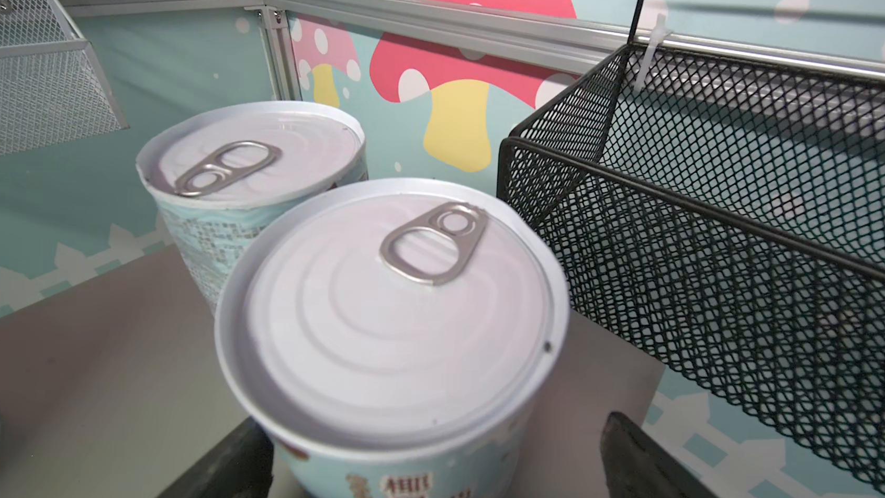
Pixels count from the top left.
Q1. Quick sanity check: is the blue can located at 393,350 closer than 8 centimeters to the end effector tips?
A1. Yes

